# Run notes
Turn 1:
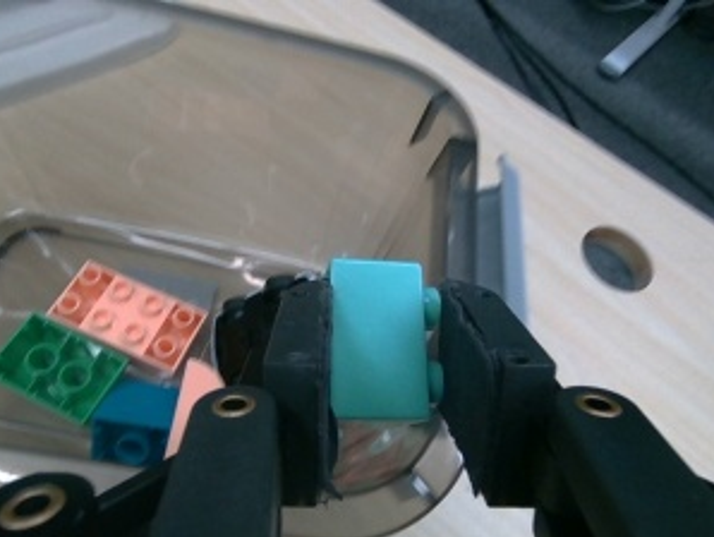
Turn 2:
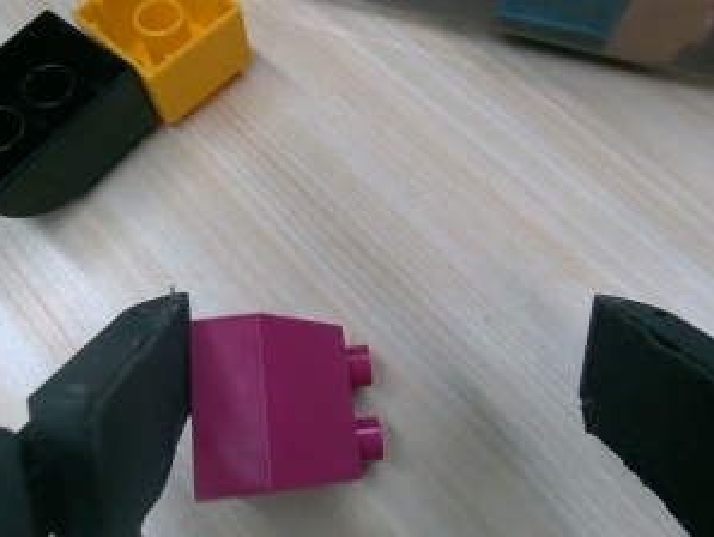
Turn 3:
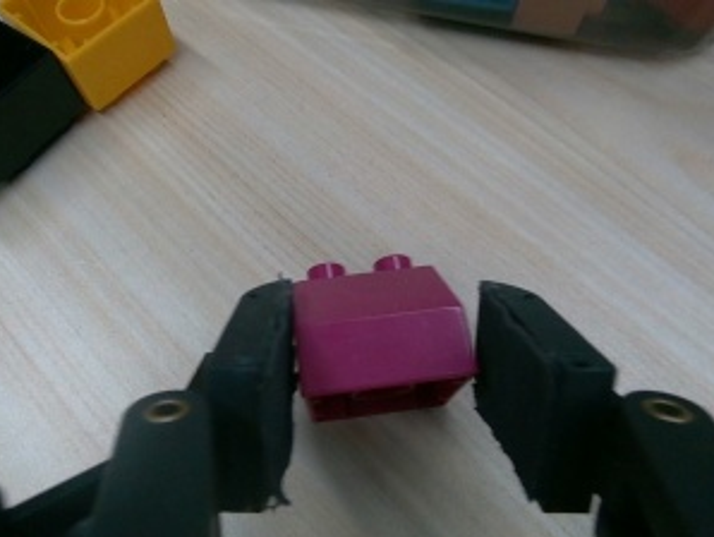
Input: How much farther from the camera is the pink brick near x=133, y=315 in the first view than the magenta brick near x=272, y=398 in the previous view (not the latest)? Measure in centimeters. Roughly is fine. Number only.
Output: 14
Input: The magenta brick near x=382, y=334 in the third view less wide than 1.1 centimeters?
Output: No.
